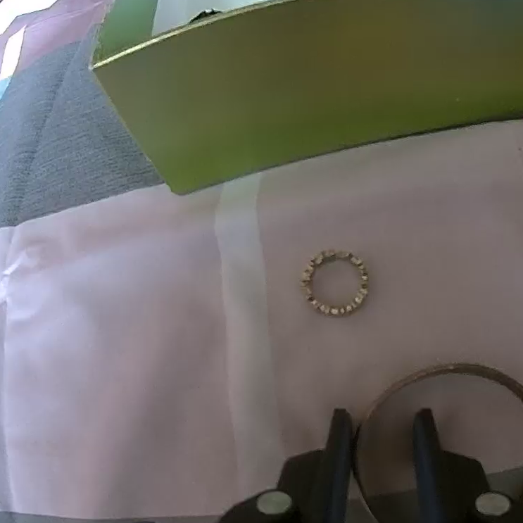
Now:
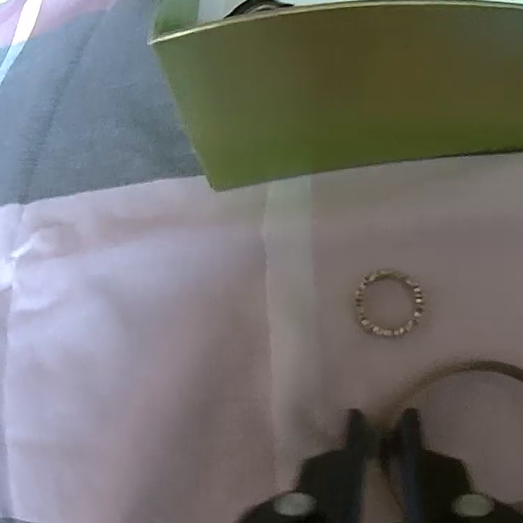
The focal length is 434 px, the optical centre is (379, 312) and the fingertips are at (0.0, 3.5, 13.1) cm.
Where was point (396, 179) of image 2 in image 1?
[343, 165]
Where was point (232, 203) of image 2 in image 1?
[189, 205]
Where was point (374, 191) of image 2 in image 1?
[320, 179]
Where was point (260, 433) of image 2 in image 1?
[220, 416]
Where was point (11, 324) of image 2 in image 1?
[7, 335]
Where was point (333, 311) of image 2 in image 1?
[283, 294]
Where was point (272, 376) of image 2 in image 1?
[229, 361]
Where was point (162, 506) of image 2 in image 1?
[136, 489]
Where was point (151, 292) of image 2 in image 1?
[121, 294]
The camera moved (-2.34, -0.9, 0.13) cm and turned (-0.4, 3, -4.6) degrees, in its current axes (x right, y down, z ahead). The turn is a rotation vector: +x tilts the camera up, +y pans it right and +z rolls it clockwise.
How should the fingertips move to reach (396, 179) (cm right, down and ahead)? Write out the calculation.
Match in image 1: (343, 165)
Lens distortion: small
Without the rotation = (343, 165) rotated by (0.4, -3, 4.6) degrees = (332, 158)
Parallax in x = 332 - 396 = -64 px
Pixels from centre = 332 - 379 = -47 px
Depth = (focal length · move right - pixels from centre · move ahead) / parallax = (434 · (-2.34) - (-47) · 0.13) / (-64) = (-1015.56 - (-6.11)) / (-64) = -1009.45 / (-64) = 15.8 cm
Right of the camera ≈ 0.6 cm
Down from the camera ≈ -5.0 cm
From the fingertips = (right, down, depth) - fingertips = (0.6, -5.0, 15.8) - (0.0, 3.5, 13.1) = (0.6, -8.5, 2.7) cm
Is that point where the fingertips would close? no
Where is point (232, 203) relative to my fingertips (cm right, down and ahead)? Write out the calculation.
Match in image 1: (189, 205)
Lens distortion: too large to triangulate
Estimated depth ≈ 14.5 cm
Right of the camera ≈ -5.2 cm
Down from the camera ≈ -3.9 cm
From the fingertips = (right, down, depth) - fingertips = (-5.2, -3.9, 14.5) - (0.0, 3.5, 13.1) = (-5.2, -7.4, 1.4) cm
Is that point where the fingertips would close? no
